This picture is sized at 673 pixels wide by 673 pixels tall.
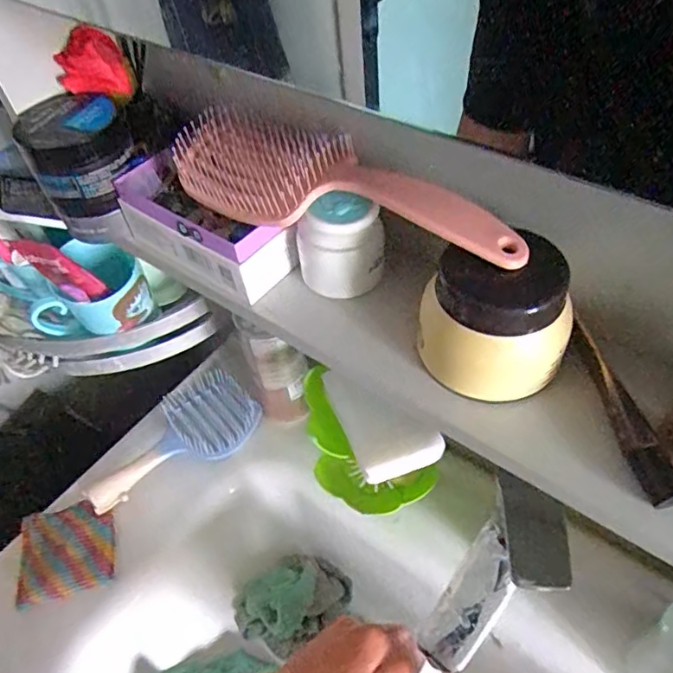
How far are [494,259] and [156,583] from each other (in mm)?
455

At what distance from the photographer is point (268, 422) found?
61.4 centimetres

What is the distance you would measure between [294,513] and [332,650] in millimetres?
183

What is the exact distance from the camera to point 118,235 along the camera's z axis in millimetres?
425

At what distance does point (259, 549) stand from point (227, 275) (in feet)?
1.12

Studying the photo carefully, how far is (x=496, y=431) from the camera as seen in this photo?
30.3cm

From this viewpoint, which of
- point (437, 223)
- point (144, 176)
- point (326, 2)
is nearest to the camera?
point (437, 223)

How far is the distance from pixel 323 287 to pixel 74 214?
19.6 cm

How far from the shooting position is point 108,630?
51.8 cm

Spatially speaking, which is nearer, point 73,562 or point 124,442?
point 73,562

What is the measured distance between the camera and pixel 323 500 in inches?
23.31

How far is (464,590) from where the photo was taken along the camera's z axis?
1.316ft

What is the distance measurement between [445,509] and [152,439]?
311 mm

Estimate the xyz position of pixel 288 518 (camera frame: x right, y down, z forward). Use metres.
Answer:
(-0.050, 0.190, 0.594)

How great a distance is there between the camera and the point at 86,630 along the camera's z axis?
511mm

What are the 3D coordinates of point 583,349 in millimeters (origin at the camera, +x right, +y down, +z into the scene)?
(136, 7, 314)

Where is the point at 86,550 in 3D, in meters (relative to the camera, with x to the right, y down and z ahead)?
(-0.236, 0.202, 0.538)

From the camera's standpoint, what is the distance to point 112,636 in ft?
1.71

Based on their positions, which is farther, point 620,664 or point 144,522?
point 144,522

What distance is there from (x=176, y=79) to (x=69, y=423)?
473mm

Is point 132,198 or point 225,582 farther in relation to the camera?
point 225,582

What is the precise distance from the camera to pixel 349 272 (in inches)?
14.11

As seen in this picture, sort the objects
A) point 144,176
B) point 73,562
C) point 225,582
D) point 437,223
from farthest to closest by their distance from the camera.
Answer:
point 225,582, point 73,562, point 144,176, point 437,223
